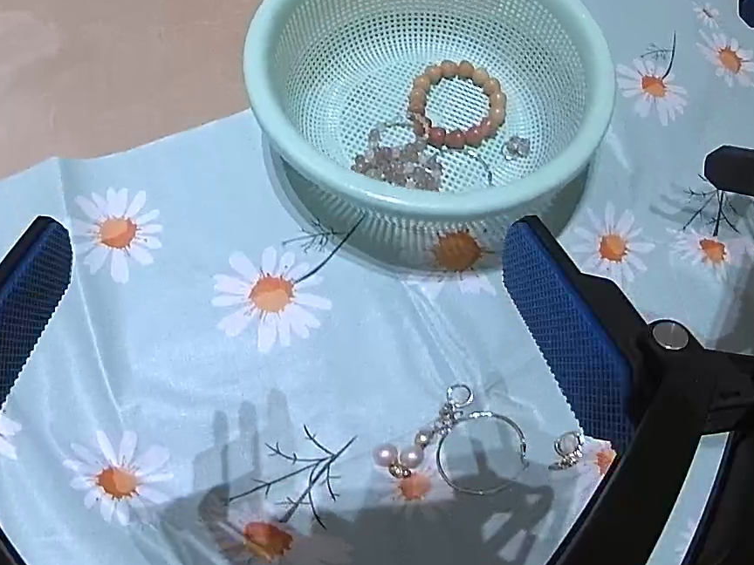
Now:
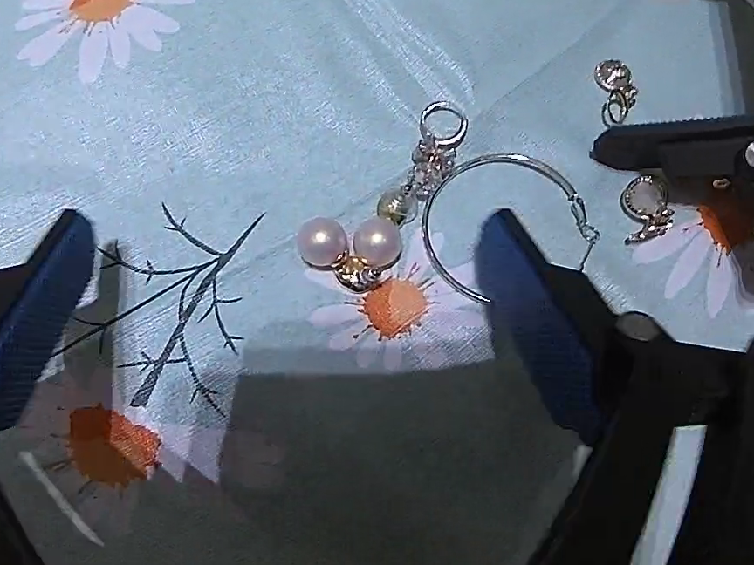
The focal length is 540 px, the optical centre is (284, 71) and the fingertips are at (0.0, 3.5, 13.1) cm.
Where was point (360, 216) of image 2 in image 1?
[406, 442]
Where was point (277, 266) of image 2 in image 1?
[361, 462]
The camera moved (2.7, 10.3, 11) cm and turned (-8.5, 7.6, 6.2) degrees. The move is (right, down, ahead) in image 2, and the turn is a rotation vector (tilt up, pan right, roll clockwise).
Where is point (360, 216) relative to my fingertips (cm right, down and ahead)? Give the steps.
Match in image 1: (406, 442)
Lens distortion: too large to triangulate
Estimated depth ~ 12.7 cm
Right of the camera ~ 1.8 cm
Down from the camera ~ 3.6 cm
From the fingertips = (right, down, depth) - fingertips = (1.8, 3.6, 12.7) - (0.0, 3.5, 13.1) = (1.8, 0.1, -0.4) cm
Is that point where the fingertips would close? yes
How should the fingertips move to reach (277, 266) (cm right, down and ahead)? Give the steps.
Match in image 1: (361, 462)
Lens distortion: too large to triangulate
Estimated depth ~ 12.0 cm
Right of the camera ~ -0.2 cm
Down from the camera ~ 4.6 cm
From the fingertips = (right, down, depth) - fingertips = (-0.2, 4.6, 12.0) - (0.0, 3.5, 13.1) = (-0.2, 1.1, -1.1) cm
Is that point where the fingertips would close? yes
